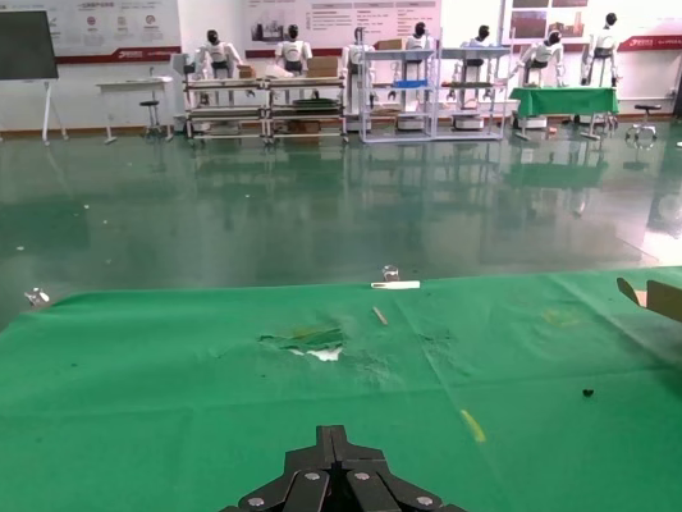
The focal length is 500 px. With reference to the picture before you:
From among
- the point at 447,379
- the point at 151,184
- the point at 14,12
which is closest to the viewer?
the point at 447,379

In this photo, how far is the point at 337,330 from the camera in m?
0.606

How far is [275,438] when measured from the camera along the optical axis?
1.419 ft

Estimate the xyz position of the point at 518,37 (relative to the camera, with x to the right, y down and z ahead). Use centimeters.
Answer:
(191.7, -235.7, 551.5)

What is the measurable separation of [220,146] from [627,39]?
453.3 cm

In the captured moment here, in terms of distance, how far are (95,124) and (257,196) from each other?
306.9cm

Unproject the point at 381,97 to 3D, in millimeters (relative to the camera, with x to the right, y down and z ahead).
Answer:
(442, -1723, 5517)

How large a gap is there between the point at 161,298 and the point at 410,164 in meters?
3.966

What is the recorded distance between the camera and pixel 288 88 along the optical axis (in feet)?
16.834

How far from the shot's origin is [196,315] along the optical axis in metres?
0.640

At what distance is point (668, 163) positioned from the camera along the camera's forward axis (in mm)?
4407

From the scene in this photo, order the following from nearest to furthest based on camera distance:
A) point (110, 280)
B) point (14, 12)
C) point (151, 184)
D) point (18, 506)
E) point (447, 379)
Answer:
point (18, 506)
point (447, 379)
point (110, 280)
point (151, 184)
point (14, 12)

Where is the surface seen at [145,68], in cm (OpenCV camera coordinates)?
(-210.2, -201.2, 526.3)

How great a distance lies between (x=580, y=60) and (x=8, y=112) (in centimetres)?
625.4

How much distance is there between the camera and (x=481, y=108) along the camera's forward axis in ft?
18.279

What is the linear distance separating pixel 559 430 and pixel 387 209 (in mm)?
2963

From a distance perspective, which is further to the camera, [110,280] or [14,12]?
[14,12]

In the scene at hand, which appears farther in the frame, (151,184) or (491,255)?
(151,184)

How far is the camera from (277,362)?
0.542 m

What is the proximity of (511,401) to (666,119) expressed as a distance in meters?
6.738

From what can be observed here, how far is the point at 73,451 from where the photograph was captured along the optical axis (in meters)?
0.411

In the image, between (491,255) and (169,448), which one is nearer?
(169,448)

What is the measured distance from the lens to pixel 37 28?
5.048 meters
